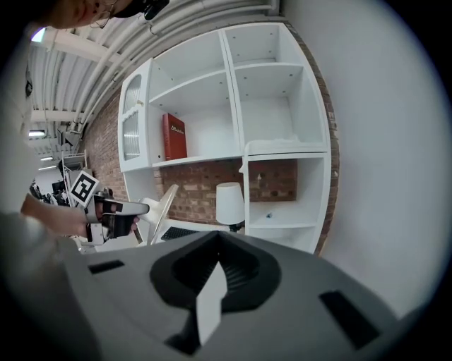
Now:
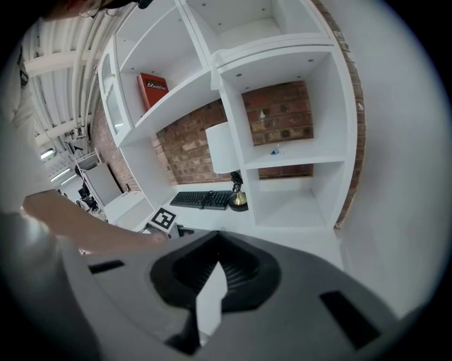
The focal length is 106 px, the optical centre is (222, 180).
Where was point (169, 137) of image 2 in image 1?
[172, 174]
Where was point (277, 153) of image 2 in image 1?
[271, 216]
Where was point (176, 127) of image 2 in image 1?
[182, 167]
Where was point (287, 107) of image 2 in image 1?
[279, 174]
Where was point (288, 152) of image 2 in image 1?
[278, 216]
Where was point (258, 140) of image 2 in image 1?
[252, 196]
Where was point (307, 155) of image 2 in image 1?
[291, 221]
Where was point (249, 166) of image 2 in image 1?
[251, 226]
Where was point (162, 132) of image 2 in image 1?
[166, 167]
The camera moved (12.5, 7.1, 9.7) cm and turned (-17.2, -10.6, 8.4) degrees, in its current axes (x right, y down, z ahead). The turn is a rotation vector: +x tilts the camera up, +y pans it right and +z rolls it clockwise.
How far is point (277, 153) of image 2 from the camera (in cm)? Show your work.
In image 1: (271, 216)
Lens distortion: too large to triangulate
Depth by eye: about 28.0 cm
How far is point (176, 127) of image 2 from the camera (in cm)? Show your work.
In image 1: (182, 167)
Lens distortion: too large to triangulate
Depth by eye: about 63.8 cm
